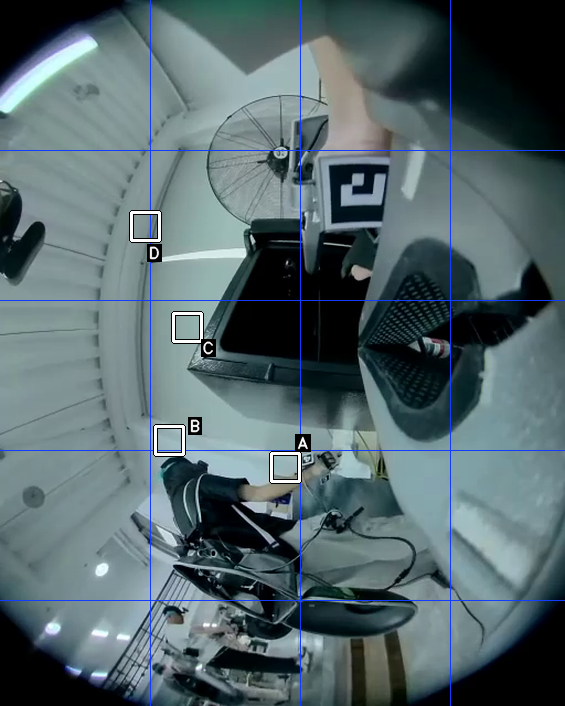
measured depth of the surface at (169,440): 1.44 m
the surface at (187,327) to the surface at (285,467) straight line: 1.62 m
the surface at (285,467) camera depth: 1.35 m
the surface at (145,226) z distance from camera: 1.36 m
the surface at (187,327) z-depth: 1.50 m
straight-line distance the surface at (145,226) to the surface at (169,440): 2.43 m
